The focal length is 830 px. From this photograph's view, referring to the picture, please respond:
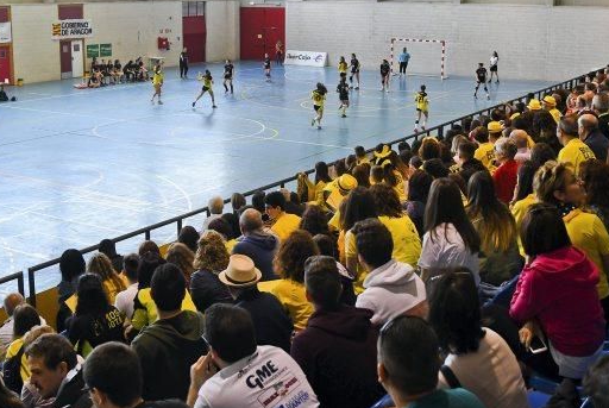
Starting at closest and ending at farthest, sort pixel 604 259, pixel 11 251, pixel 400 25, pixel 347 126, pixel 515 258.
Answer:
pixel 604 259
pixel 515 258
pixel 11 251
pixel 347 126
pixel 400 25

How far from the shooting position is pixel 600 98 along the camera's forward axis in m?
12.0

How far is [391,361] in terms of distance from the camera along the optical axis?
10.8 ft

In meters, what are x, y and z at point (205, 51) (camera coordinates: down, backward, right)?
(-9.33, -50.40, -6.09)

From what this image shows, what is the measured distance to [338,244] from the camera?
26.1ft

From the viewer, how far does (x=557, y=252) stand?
4.98m

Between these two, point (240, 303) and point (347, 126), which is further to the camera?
point (347, 126)

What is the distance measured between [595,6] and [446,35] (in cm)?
773

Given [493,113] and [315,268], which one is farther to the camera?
[493,113]

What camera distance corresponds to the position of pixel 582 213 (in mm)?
5707

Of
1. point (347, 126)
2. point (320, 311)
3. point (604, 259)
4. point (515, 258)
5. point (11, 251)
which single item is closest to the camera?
point (320, 311)

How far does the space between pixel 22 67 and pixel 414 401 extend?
3915cm

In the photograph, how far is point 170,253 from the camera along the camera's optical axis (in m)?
7.79

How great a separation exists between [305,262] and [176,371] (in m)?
1.51

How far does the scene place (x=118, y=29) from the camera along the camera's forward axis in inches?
1718

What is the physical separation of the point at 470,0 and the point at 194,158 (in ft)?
83.1

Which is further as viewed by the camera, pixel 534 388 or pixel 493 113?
pixel 493 113

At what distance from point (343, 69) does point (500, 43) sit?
12.5 meters

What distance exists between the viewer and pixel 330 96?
35626 millimetres

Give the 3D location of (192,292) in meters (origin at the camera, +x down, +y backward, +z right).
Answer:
(0.69, -6.48, -0.88)

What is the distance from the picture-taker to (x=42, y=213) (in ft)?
58.2

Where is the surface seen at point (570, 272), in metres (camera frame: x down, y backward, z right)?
(0.41, -4.89, 1.57)

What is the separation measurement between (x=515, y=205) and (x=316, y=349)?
3580 mm
